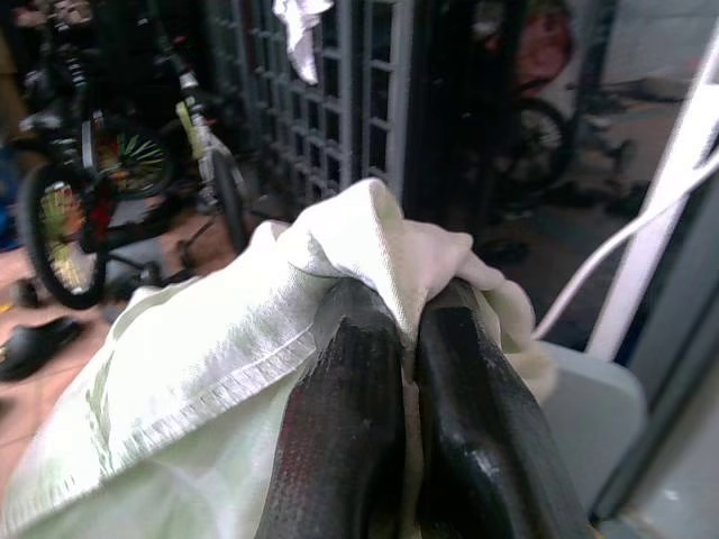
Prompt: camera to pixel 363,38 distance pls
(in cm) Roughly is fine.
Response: I'd estimate 105cm.

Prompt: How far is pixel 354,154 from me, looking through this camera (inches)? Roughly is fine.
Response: Looks like 47in.

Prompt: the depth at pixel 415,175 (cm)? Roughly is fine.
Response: That's 109cm.

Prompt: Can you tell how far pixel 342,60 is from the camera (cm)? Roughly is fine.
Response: The depth is 109cm.

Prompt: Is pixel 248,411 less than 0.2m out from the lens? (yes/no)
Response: yes

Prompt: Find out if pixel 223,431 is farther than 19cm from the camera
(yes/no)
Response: no

